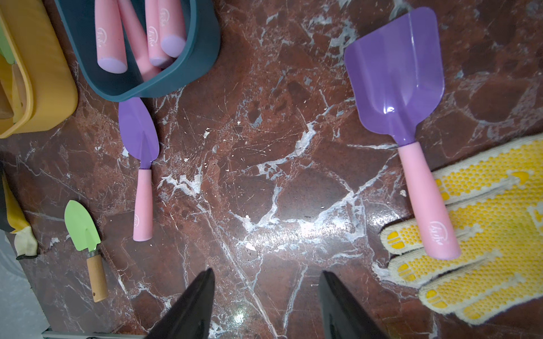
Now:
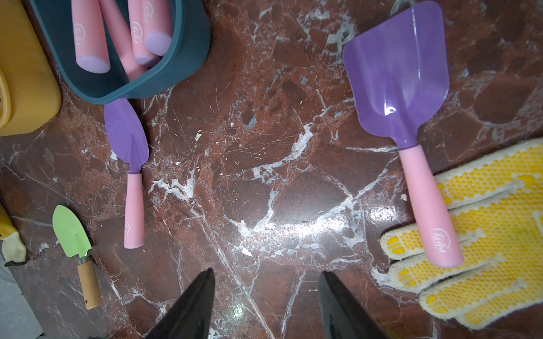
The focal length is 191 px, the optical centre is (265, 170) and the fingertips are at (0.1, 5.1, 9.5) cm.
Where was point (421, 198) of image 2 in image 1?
[419, 193]
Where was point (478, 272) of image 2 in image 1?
[476, 266]
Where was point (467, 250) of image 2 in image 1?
[465, 244]
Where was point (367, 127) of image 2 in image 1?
[367, 125]
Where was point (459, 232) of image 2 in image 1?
[456, 227]
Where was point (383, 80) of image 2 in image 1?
[382, 81]
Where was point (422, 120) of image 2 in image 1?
[420, 119]
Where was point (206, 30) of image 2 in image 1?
[217, 34]
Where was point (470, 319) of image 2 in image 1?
[469, 313]
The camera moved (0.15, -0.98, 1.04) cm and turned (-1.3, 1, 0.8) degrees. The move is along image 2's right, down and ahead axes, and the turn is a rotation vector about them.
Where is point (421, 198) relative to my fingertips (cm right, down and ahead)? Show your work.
Match in image 1: (419, 193)
Lens distortion: small
Without the rotation = (419, 193) rotated by (1.3, -1, -0.8) degrees = (413, 186)
Parallax in y = 186 - 198 = -12 px
Pixels from centre = 186 - 170 = 16 px
Depth = (focal length * move down - pixels from centre * move ahead) / parallax = (191 * (-0.98) - 16 * 1.04) / (-12) = (-187.18 - 16.64) / (-12) = -203.82 / (-12) = 17.0 cm
Right of the camera = (x - centre x) * depth / focal length = (421 - 265) * 17.0 / 191 = 13.9 cm
Down from the camera = (y - centre y) * depth / focal length = (198 - 170) * 17.0 / 191 = 2.5 cm
From the fingertips = (right, down, depth) - fingertips = (13.9, 2.5, 17.0) - (0.1, 5.1, 9.5) = (13.8, -2.6, 7.5) cm
Between the fingers? no
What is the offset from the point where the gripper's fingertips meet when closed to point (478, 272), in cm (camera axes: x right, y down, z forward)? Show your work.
Match in image 1: (476, 266)
Lens distortion: small
Without the rotation = (476, 266) rotated by (1.3, -1, -0.8) degrees = (468, 256)
Parallax in y = 256 - 272 = -16 px
Pixels from centre = 256 - 170 = 86 px
Depth = (focal length * move down - pixels from centre * move ahead) / parallax = (191 * (-0.98) - 86 * 1.04) / (-16) = (-187.18 - 89.44) / (-16) = -276.62 / (-16) = 17.3 cm
Right of the camera ≈ 19.4 cm
Down from the camera ≈ 8.7 cm
From the fingertips = (right, down, depth) - fingertips = (19.4, 8.7, 17.3) - (0.1, 5.1, 9.5) = (19.3, 3.6, 7.8) cm
Between the fingers? no
